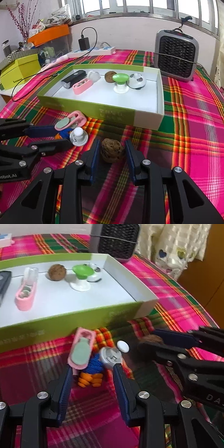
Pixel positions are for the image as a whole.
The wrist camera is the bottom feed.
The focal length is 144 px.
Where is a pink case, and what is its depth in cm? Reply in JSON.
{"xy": [82, 350], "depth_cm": 12.5}
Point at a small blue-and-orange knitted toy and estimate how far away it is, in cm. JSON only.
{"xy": [92, 369], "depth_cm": 12.3}
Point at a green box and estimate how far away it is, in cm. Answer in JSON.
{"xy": [46, 333], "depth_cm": 13.4}
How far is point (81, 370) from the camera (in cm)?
12.1
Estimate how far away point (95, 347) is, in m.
0.154
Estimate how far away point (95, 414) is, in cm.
11.0
